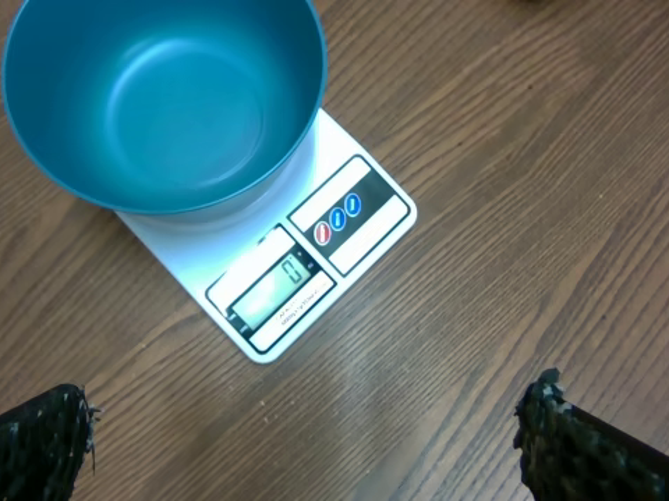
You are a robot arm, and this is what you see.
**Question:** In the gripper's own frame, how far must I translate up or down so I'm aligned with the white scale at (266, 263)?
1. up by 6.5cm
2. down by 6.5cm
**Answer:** 2.

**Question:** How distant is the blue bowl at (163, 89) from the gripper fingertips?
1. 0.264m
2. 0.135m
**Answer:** 1.

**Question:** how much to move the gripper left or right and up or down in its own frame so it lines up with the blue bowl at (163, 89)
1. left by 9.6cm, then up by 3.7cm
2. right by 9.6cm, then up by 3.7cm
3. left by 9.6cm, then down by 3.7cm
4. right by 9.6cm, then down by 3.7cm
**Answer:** 1.

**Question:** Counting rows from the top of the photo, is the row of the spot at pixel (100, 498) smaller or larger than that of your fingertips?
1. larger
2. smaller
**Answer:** 1.

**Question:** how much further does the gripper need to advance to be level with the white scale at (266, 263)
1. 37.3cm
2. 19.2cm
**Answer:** 2.

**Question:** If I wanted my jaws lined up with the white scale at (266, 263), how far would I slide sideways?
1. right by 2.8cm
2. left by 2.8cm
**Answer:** 2.

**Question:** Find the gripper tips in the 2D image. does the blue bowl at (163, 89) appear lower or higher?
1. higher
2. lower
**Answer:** 1.

